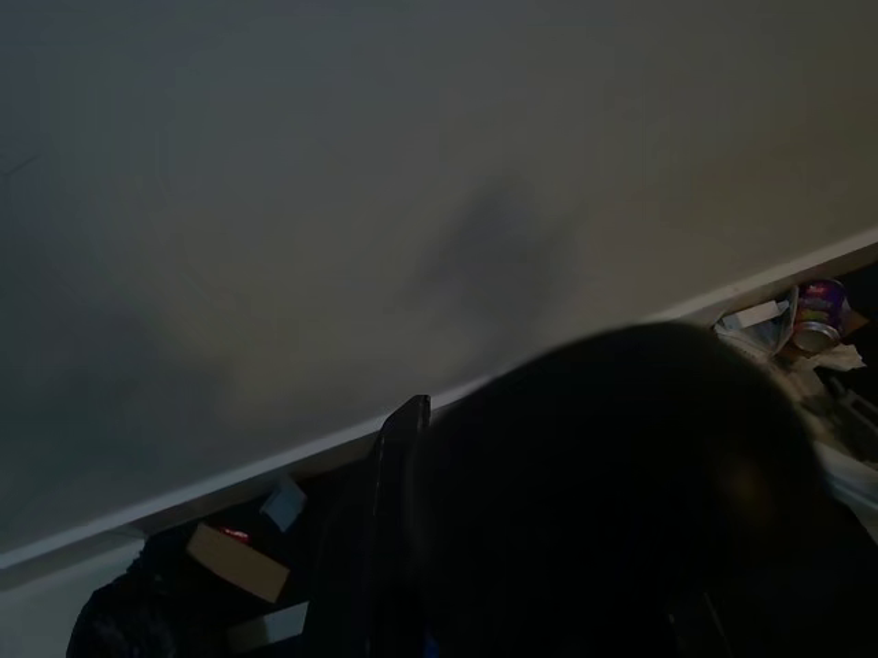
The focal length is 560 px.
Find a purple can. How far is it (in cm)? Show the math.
Location: (821, 298)
Edges: (814, 353), (823, 279)
Span in the image = √((823 − 814)² + (353 − 279)²) = 75 px
Physical span ≈ 9.9 cm
Depth = focal length × physical span / span in the image = 560 × 9.9 / 75 = 73.9 cm
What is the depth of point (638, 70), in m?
0.319
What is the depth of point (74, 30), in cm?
20.4
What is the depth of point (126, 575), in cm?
62.0
